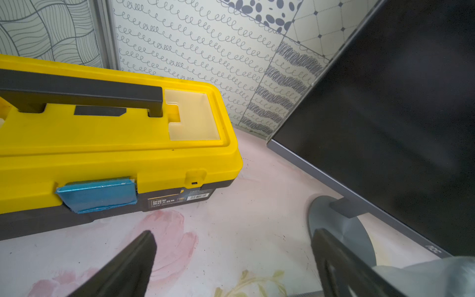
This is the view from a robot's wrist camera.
Question: In the robot's wrist image, does the tool tip move up or down to aim at the black monitor at [378, 130]?
Answer: Up.

Question: What's the z-distance of the black monitor at [378, 130] from the camera?
Answer: Around 187 millimetres.

